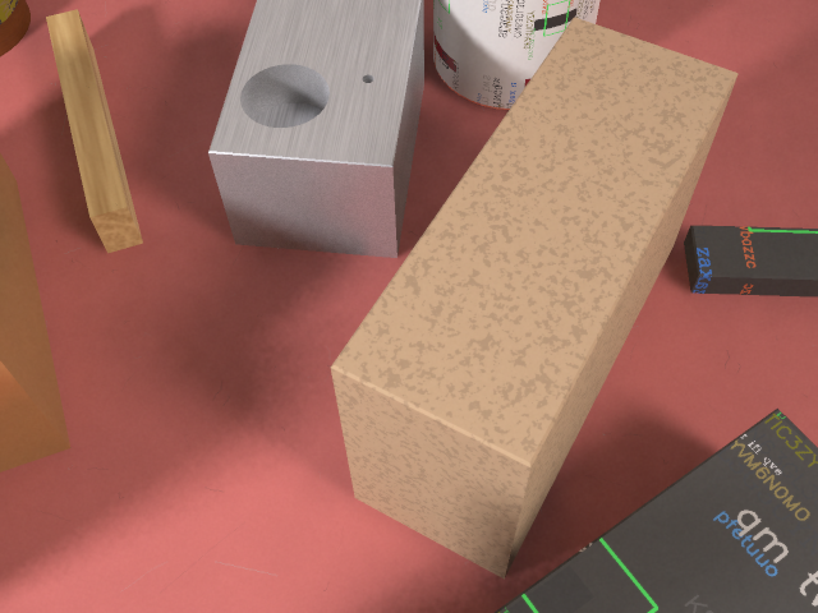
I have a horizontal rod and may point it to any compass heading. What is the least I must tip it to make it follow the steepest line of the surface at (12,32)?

90 deg

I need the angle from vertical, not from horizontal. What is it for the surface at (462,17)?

0 deg

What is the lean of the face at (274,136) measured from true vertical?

90 deg

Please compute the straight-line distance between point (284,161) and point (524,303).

12.7 centimeters

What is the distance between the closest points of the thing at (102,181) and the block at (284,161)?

3.9 centimeters

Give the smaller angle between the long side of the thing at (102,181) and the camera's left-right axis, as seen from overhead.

70 deg

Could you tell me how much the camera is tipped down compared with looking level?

57 deg

